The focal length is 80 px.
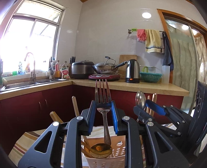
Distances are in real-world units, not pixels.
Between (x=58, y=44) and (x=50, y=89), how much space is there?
3.283ft

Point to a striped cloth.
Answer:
(25, 141)

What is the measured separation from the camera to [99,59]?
4.249ft

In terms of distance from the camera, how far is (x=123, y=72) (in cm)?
107.3

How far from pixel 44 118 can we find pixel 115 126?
728 millimetres

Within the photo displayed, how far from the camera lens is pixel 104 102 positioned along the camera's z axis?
12.3cm

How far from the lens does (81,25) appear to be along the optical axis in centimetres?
139.1

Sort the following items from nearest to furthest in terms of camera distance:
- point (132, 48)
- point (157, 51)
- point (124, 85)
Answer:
point (124, 85), point (157, 51), point (132, 48)

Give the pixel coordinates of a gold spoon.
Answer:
(101, 148)

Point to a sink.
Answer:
(25,82)

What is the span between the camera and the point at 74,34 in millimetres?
1408

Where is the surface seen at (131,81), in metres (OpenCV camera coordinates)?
(0.262, -0.015, 0.708)

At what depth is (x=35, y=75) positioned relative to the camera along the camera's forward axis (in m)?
0.840

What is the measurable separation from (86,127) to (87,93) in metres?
0.704

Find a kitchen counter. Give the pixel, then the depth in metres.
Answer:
[142, 86], 0.553 metres

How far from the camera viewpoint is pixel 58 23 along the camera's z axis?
41.89 inches

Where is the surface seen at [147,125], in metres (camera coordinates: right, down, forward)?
(0.043, 0.042, 0.062)

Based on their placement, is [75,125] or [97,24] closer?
[75,125]

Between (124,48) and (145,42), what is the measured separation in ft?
1.081

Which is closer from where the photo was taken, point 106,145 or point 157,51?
point 106,145

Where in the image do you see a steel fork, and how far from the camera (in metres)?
[103, 106], 0.118 metres

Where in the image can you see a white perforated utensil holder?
(116, 152)

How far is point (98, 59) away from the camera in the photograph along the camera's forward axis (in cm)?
129.9
